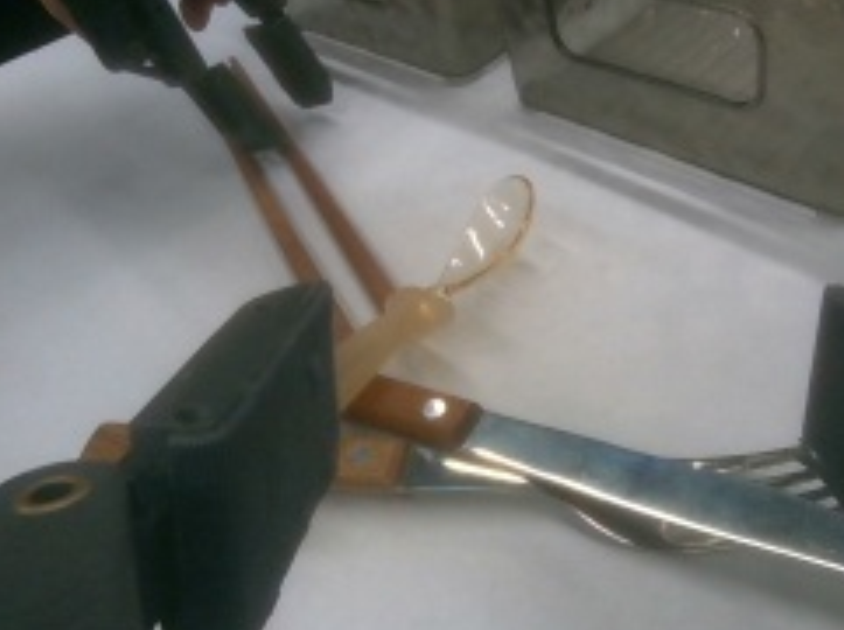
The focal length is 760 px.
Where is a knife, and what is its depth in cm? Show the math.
Location: (656, 488)
Opposite edges: (621, 509), (638, 452)
Apparent span = √((638 - 621)² + (509 - 452)²) = 59 px
Physical span ≈ 1.3 cm
Distance from the camera = focal length × physical span / apparent span = 760 × 1.3 / 59 = 16.7 cm
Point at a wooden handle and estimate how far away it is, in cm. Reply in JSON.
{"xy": [397, 407], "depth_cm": 19.7}
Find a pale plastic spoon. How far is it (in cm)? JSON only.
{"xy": [418, 306], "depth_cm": 21.2}
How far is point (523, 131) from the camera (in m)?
0.302
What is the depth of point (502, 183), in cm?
28.1
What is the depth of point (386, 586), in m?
0.177
